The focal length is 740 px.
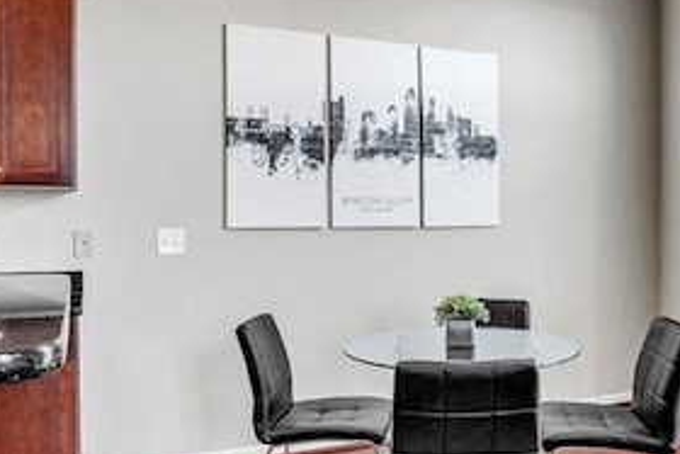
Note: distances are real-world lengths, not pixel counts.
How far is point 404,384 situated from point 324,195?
1829 millimetres

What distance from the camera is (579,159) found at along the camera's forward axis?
4325 mm

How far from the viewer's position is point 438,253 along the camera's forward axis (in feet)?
13.1

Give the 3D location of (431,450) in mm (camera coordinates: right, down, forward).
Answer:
(267, 638, 2078)

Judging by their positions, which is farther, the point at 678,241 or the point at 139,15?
the point at 678,241

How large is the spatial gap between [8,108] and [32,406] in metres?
1.16

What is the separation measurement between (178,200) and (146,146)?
0.93ft

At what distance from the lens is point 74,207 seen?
3.37 m

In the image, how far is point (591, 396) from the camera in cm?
432

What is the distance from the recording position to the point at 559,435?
2.55m

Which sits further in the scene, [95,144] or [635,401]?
[95,144]

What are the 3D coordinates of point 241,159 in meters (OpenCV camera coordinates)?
(-0.46, -0.33, 3.64)

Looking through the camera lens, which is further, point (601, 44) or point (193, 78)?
point (601, 44)

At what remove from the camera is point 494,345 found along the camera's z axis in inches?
107

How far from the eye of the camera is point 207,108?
3.61m

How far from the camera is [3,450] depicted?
279 cm

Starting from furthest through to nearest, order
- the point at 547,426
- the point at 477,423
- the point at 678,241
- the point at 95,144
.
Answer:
the point at 678,241 → the point at 95,144 → the point at 547,426 → the point at 477,423

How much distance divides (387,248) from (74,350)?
5.32ft

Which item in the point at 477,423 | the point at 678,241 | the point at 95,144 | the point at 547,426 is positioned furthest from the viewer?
the point at 678,241

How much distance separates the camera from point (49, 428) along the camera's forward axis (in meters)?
2.85

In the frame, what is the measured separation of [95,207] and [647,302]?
3.24 m

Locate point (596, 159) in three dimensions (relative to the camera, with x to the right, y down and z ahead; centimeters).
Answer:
(158, -42, 436)

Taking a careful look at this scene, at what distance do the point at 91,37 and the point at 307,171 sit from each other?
1.15 meters
